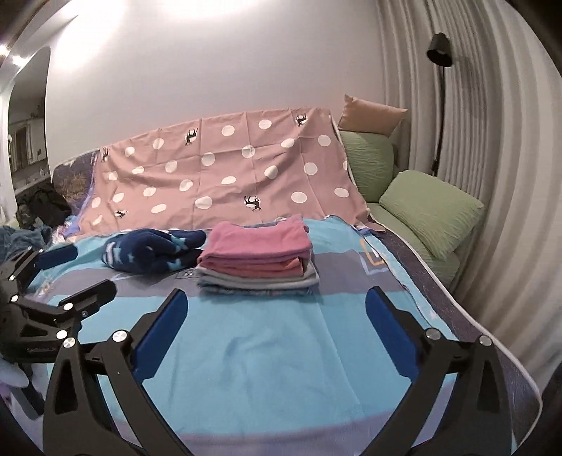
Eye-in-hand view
Operator: Depth estimate for the surface at x=184, y=220, please. Reply in plain English.
Robot: The depth of the surface at x=184, y=220 is 75.2 centimeters.
Operator: I'd like to know the distance between the surface at x=257, y=49 and the surface at x=302, y=210. Reply in plain English.
Robot: The Euclidean distance from the surface at x=257, y=49 to the surface at x=302, y=210 measures 104.4 centimeters.
Operator: If I drew a straight line from the surface at x=328, y=271 to the surface at x=193, y=381, how long would it be? Reply in plain English.
Robot: The vector from the surface at x=328, y=271 to the surface at x=193, y=381 has a length of 36.1 centimeters.
Operator: The surface at x=302, y=210 is how far from the camera? Reply in plain English.
Robot: The surface at x=302, y=210 has a depth from the camera of 87.3 centimeters.
Operator: Range to the surface at x=328, y=271? Reply in plain English.
Robot: The surface at x=328, y=271 sits 47.7 centimeters from the camera.
